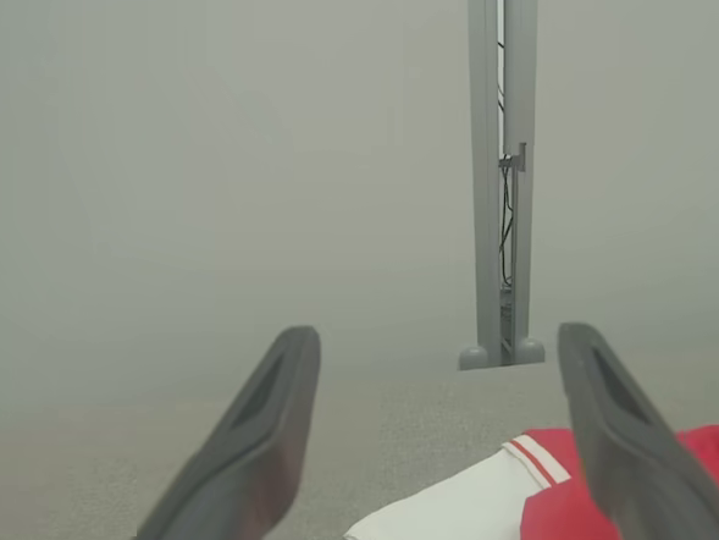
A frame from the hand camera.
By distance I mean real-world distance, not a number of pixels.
Length of the straight line joining point (304, 383) and point (72, 159)?
Answer:
Approximately 712 millimeters
How distant is point (469, 126) from point (704, 284)?
Answer:
Approximately 376 millimeters
distance camera point (427, 121)
Answer:
Approximately 681 millimeters
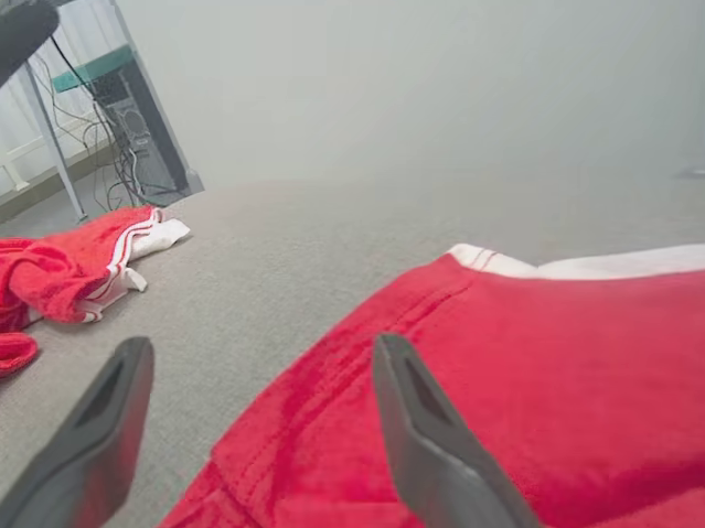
Length of the straight line joining point (422, 261) and point (665, 165)?
Answer:
Approximately 431 millimeters
How distant is point (601, 32) from point (266, 142)?
Answer:
Approximately 577 millimeters
distance camera point (361, 234)
Answer:
Approximately 390 millimeters
